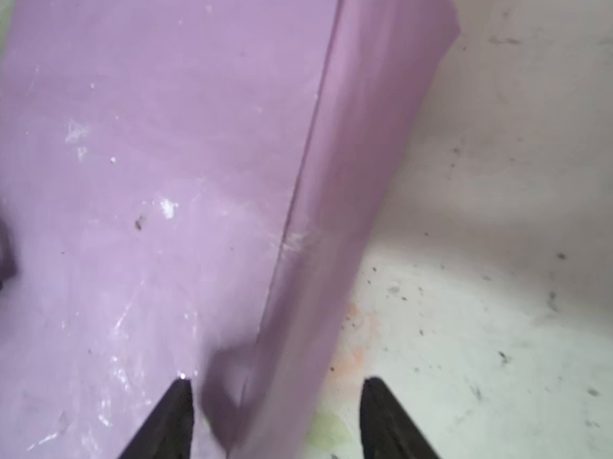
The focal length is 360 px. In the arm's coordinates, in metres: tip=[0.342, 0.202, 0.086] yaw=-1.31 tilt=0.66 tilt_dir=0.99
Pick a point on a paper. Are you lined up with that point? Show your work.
Paper: pixel (170, 65)
Going straight down, the gripper lands at: (276, 395)
Error right in the picture ≈ -0.029 m
Error up in the picture ≈ 0.085 m
Picture right, in the arm's axes = (cos(yaw), sin(yaw)) = (cos(-1.31), sin(-1.31)) = (0.258, -0.966)
Picture up, in the arm's axes = (-sin(yaw), cos(yaw)) = (0.966, 0.258)
Move = error right × picture right + error up × picture up = -0.029 × (0.258, -0.966) + 0.085 × (0.966, 0.258) = (0.075, 0.050) m
New position = tip + move = (0.342, 0.202) + (0.075, 0.050) = (0.417, 0.252) m
Length of the move = √(0.075² + 0.050²) = 0.090 m
Lined up (within 0.02 m)? 0.090 ≥ 0.02, so no
